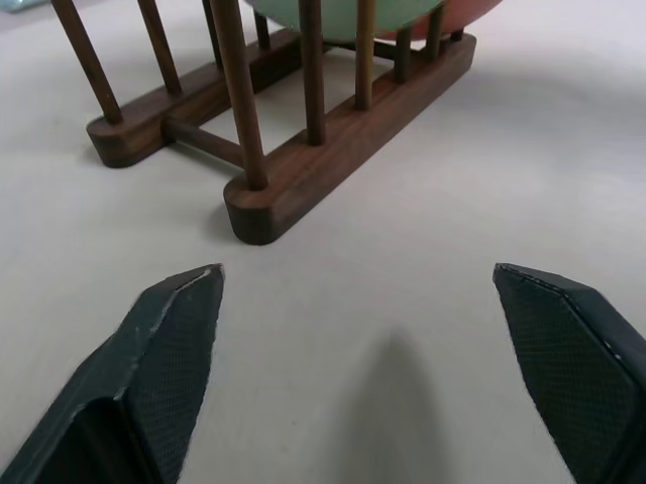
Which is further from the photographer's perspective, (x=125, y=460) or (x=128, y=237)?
(x=128, y=237)

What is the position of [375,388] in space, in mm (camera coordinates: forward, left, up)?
(117, -16, -43)

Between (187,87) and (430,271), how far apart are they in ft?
0.555

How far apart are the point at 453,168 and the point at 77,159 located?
195 millimetres

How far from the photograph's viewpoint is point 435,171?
191 mm

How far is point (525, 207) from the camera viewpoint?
16.9cm

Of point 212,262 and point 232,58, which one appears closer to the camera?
point 232,58

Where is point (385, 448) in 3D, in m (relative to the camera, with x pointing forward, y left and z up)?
(0.105, -0.017, -0.055)

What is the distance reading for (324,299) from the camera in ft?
0.461

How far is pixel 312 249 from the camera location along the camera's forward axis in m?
0.159

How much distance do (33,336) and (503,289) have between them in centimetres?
14.8

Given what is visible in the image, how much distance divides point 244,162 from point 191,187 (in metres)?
0.053

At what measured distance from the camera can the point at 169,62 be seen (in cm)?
20.7

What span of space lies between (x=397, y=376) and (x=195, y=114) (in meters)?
0.178

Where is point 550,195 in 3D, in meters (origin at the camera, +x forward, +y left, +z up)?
(0.174, -0.100, 0.021)

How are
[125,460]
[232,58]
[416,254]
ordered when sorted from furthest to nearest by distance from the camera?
[416,254] → [232,58] → [125,460]

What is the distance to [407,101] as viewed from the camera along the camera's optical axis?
21.1cm

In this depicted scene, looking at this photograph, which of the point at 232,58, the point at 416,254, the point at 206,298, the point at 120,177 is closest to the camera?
the point at 206,298

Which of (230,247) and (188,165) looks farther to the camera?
(188,165)

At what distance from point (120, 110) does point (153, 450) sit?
184 millimetres

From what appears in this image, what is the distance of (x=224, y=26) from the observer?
0.376 feet

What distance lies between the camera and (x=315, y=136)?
172 millimetres

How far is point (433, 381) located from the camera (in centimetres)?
11.8
